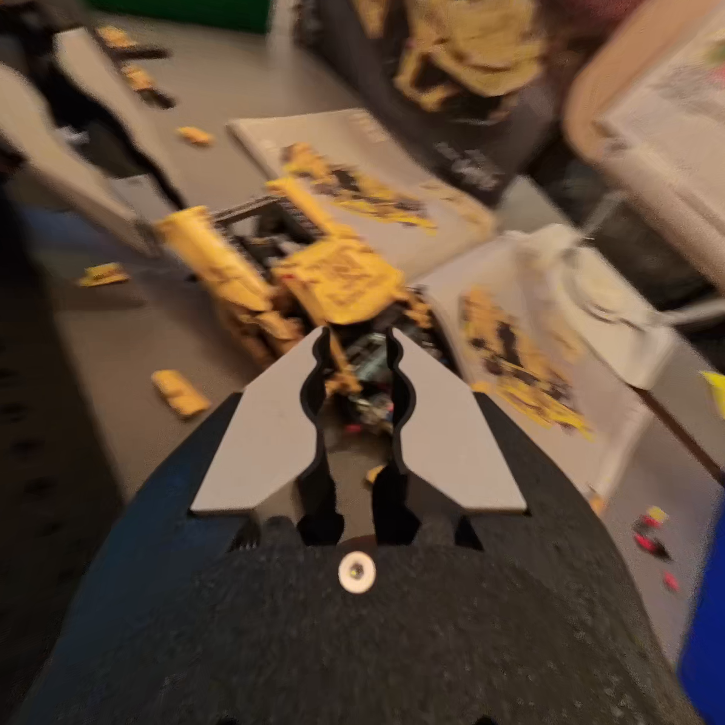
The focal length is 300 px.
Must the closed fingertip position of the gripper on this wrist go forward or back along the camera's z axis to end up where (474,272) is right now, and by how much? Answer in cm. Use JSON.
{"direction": "forward", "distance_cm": 13.4}

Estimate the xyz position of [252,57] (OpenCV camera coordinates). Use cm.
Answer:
(-14.2, -39.2, 39.1)

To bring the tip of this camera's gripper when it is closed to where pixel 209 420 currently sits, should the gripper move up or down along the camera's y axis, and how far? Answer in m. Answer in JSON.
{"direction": "down", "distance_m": 0.031}

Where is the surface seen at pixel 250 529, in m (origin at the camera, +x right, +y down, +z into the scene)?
(-0.023, 0.034, 0.062)

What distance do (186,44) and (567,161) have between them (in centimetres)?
248.8

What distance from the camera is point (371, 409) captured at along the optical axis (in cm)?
19.3

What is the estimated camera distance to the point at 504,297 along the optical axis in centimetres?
29.6

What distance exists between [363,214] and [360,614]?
0.33m

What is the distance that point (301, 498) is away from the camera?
0.07m

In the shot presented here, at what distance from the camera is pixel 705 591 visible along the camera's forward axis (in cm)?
24.9

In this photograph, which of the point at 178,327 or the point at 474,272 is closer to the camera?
the point at 178,327

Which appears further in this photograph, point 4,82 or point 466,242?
point 466,242

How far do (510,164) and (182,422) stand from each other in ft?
1.41

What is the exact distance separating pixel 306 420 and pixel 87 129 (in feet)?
0.81

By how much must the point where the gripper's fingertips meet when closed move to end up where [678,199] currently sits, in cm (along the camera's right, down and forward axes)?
(24.7, -11.2, 8.5)

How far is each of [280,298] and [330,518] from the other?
0.14 metres

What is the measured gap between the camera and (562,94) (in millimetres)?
302

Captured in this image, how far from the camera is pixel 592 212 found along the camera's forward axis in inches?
82.01

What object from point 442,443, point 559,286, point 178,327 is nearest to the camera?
point 442,443

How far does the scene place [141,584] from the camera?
0.05 m

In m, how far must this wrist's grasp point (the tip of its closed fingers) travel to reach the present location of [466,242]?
0.23

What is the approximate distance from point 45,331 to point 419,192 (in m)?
0.36

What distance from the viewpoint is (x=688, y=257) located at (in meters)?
0.26

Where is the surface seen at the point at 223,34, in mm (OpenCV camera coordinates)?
(-180, -426, 394)

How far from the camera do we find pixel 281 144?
0.33 m

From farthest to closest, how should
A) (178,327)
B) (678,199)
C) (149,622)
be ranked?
1. (678,199)
2. (178,327)
3. (149,622)

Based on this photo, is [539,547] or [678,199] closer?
[539,547]
